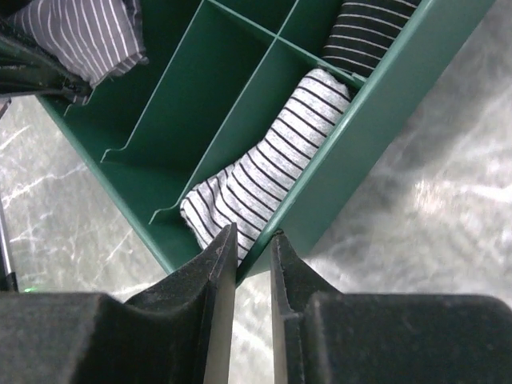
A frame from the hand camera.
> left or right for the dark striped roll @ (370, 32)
Right
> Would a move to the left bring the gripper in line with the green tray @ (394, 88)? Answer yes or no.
No
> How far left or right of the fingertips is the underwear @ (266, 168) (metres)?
0.005 m to the right
